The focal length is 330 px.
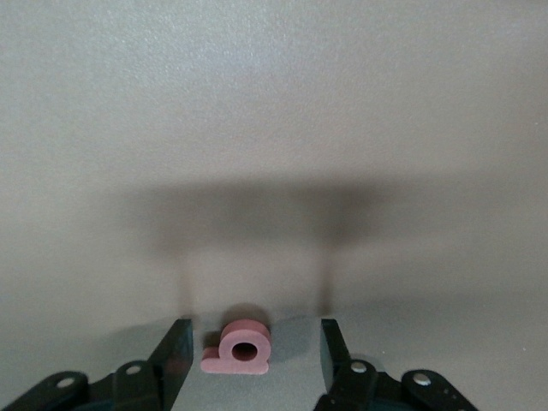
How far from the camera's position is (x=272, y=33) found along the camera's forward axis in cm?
12.7

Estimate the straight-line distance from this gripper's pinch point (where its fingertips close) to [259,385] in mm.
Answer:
32

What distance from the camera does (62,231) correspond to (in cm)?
14.3

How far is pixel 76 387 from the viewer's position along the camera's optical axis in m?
0.102

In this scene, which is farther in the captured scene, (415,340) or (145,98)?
(415,340)

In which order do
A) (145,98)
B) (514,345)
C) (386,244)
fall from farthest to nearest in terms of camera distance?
(514,345) > (386,244) > (145,98)

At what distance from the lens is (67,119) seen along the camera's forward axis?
0.131 metres

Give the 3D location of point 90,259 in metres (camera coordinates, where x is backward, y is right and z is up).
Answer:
(-0.147, -0.083, -0.023)

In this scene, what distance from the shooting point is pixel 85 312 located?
0.154 metres

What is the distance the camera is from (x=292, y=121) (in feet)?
0.448

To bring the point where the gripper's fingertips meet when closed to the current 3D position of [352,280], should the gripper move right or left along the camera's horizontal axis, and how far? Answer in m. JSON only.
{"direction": "right", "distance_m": 0.047}

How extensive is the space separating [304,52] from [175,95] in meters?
0.053

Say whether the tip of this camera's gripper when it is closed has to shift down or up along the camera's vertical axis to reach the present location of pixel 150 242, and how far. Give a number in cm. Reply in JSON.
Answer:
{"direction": "up", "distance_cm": 4.7}

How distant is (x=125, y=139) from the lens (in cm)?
13.4

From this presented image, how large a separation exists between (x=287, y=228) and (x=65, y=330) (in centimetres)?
11.6

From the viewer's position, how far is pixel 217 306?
0.518ft

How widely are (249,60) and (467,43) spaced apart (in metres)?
0.088

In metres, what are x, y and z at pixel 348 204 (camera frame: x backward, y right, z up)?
(-0.148, 0.032, 0.002)

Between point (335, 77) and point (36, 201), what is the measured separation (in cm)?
13.4

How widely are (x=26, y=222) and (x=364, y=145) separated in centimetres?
14.8

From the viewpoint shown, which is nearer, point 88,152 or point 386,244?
point 88,152

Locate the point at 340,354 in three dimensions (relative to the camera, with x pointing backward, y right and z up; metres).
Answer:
(-0.124, 0.024, -0.054)

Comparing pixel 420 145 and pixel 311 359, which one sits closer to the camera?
pixel 420 145

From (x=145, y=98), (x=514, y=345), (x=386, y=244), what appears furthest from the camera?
(x=514, y=345)

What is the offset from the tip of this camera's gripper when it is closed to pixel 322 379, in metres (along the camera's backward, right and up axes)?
(-0.010, 0.035, -0.028)

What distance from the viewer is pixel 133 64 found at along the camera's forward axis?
0.127 meters
